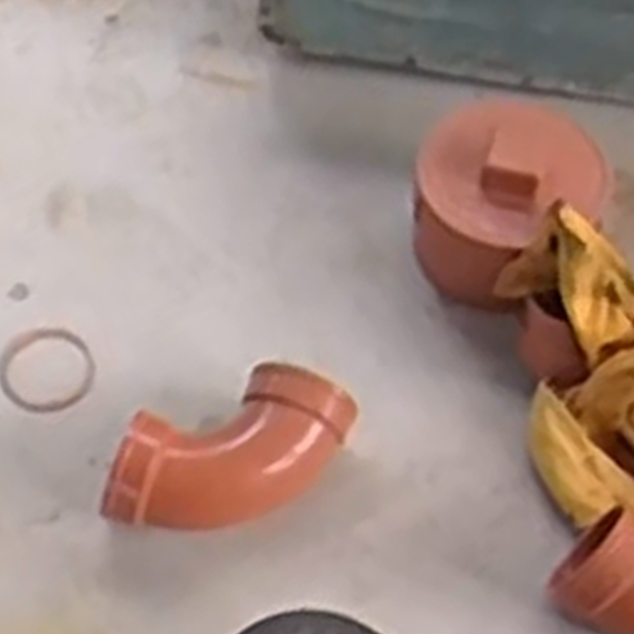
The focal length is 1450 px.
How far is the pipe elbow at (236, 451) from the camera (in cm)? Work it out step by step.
Edge pixels: (101, 507), (356, 405)
Real size ≈ 15.5 cm
Apparent size = sqrt((356 - 101)^2 + (507 - 405)^2) = 275 px
Distance from the camera = focal length * real size / apparent size = 1450 * 15.5 / 275 = 81.7 cm
